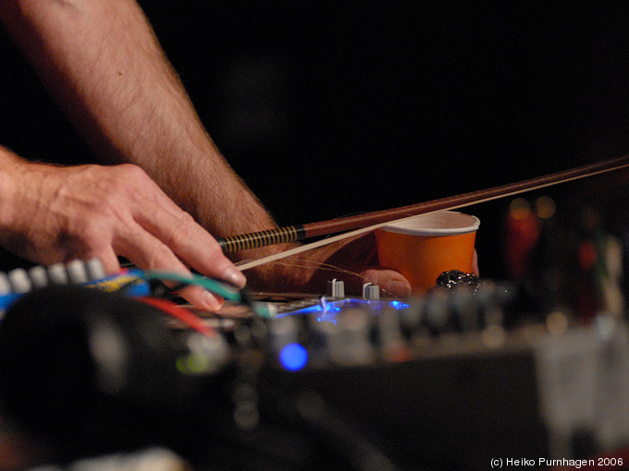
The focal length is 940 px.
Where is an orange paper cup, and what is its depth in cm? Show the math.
Position in the image: (428, 247)
Endpoints: (378, 257), (474, 236)
Apparent span = √((474 − 378)² + (257 − 236)²) = 98 px
Real span ≈ 7.6 cm
Distance = focal length × real span / apparent span = 940 × 7.6 / 98 = 72.9 cm
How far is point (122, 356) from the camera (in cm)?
42.9
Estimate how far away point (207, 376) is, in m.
0.454
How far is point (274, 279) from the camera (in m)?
0.887
